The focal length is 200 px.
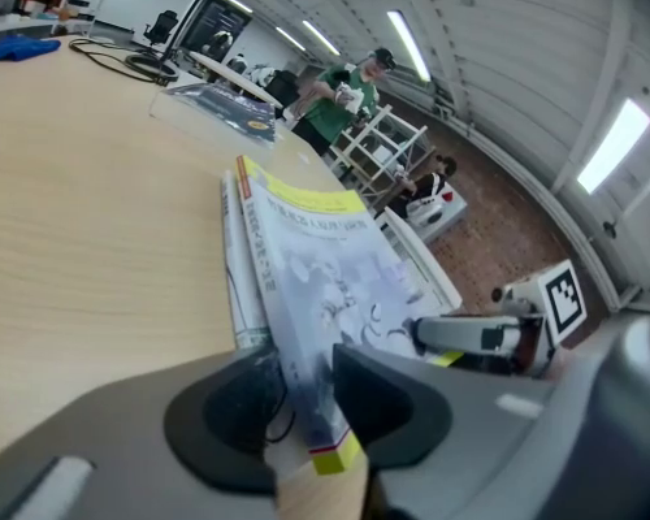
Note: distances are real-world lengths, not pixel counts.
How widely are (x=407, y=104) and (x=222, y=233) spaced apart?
4978 millimetres

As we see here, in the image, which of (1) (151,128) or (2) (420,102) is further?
(2) (420,102)

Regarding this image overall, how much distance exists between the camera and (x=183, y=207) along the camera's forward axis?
13.6cm

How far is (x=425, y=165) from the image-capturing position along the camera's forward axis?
3172 millimetres

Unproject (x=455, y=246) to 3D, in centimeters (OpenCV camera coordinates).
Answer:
(202.9, -19.2, 281.0)

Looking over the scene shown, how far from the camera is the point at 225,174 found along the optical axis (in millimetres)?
202

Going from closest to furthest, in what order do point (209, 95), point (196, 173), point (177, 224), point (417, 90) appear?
point (177, 224) → point (196, 173) → point (209, 95) → point (417, 90)

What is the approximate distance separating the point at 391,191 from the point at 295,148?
11.208 ft

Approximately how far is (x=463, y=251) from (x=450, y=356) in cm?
326.1

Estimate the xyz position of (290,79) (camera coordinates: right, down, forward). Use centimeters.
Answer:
(-40.5, -247.6, 207.0)

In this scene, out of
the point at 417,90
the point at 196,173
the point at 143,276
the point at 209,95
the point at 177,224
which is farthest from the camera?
the point at 417,90

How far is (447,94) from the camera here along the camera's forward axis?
2.476 m

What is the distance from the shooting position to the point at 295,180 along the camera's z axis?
374mm

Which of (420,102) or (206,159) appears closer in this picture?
(206,159)

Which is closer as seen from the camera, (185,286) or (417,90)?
(185,286)

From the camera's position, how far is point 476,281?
257.8 centimetres

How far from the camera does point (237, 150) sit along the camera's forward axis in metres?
0.244

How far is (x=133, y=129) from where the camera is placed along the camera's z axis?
130 mm

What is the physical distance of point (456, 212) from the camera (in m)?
2.354

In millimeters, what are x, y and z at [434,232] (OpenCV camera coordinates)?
(1529, -373, 2577)

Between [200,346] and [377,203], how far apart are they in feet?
12.981

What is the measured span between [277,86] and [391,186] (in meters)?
2.562

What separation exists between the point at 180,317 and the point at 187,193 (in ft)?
0.385
